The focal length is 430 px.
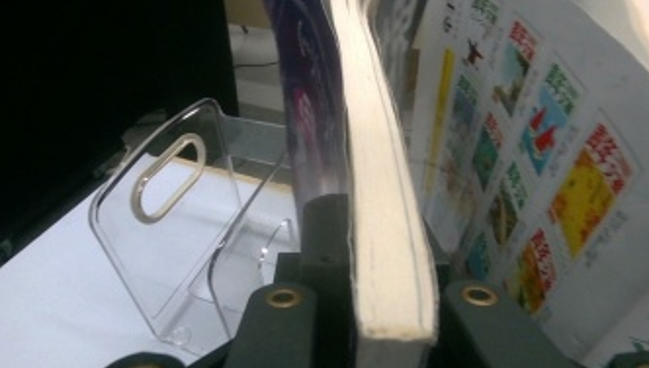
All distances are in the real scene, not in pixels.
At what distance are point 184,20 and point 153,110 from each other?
385 mm

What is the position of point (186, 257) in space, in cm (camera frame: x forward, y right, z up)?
(34.5, -11.3, -6.0)

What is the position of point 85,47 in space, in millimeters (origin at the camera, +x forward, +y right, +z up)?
(1231, -693, 393)

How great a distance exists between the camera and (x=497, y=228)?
158 millimetres

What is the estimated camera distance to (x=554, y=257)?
0.115 metres

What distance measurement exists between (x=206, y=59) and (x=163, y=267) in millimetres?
1185

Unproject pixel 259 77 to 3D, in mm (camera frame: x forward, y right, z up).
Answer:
(2138, -326, 530)

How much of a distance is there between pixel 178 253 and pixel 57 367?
127 millimetres

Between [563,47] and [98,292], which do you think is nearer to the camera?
[563,47]

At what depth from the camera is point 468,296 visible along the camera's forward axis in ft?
0.236

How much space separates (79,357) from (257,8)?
1.612 metres

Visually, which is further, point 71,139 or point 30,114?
point 71,139

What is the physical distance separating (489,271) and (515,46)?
81 mm

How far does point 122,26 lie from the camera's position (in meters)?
1.319

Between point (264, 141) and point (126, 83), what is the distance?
1243mm

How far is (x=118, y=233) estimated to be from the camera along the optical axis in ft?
0.888

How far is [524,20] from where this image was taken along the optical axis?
0.409 ft

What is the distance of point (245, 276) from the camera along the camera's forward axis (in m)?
0.280

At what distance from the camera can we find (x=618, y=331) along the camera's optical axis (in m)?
0.073

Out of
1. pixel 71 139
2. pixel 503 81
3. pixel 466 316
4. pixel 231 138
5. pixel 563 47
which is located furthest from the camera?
pixel 71 139

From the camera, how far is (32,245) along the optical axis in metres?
0.420

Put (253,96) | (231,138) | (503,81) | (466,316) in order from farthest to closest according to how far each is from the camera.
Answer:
(253,96) → (231,138) → (503,81) → (466,316)

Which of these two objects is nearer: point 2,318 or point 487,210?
point 487,210
